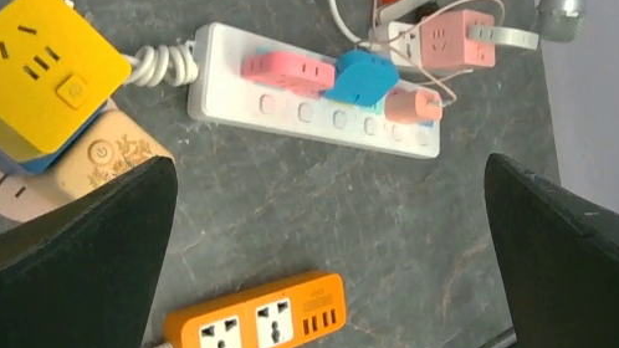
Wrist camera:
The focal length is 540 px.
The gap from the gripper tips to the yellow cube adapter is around 0.162 m.
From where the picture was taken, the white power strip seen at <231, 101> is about 0.439 m away.
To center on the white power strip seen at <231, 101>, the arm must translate left.
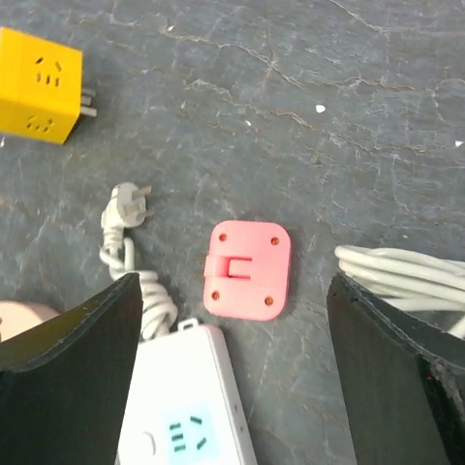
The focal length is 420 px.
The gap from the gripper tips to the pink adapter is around 0.132 m.
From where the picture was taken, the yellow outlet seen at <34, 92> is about 0.303 m away.
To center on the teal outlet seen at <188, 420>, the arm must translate left.
